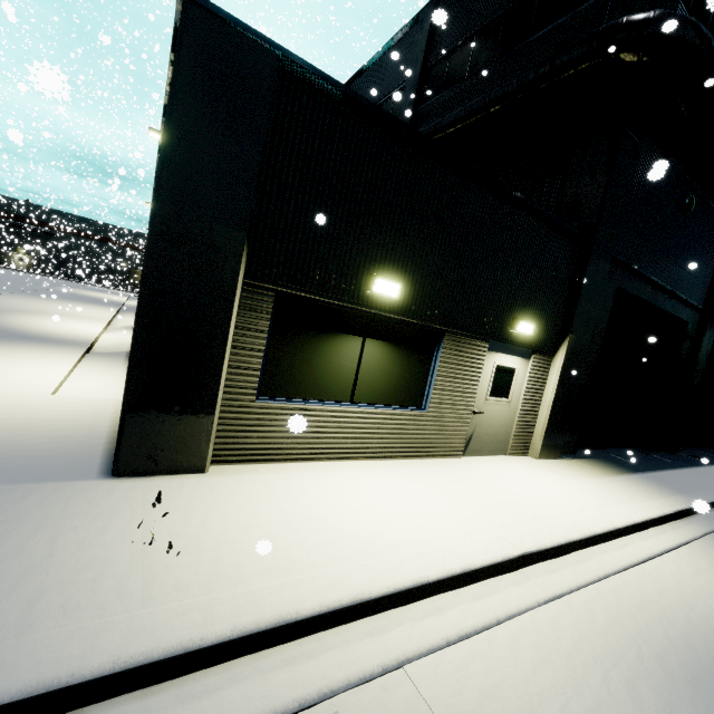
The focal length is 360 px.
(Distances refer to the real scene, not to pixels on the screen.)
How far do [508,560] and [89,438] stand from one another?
5.28 meters

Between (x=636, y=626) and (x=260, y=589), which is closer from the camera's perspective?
(x=260, y=589)

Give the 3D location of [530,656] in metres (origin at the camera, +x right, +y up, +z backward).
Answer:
(1.44, -2.49, -2.97)

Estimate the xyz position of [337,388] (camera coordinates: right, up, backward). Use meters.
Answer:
(-0.30, -0.49, -5.47)

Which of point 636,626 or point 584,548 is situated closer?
point 636,626

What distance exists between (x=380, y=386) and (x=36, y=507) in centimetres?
431

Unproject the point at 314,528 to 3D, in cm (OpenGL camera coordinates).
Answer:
(-44, -176, -367)

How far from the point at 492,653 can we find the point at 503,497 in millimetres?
2870

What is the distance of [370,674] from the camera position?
2.47 metres

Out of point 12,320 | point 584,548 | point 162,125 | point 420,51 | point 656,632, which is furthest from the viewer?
point 420,51

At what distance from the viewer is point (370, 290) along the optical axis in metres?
5.19

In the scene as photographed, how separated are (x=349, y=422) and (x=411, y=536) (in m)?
2.02

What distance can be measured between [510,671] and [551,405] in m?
6.25

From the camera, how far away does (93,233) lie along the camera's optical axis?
2485 inches

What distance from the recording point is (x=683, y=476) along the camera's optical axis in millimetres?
9359

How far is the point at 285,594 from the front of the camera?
268cm

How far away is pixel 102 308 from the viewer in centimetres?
2194

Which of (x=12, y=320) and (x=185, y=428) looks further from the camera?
(x=12, y=320)

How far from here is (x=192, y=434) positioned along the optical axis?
165 inches

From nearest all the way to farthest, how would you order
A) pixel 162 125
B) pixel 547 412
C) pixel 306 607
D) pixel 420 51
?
1. pixel 306 607
2. pixel 162 125
3. pixel 547 412
4. pixel 420 51

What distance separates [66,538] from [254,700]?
194 centimetres

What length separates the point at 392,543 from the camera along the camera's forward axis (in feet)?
12.1

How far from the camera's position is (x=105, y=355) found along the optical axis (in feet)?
33.6
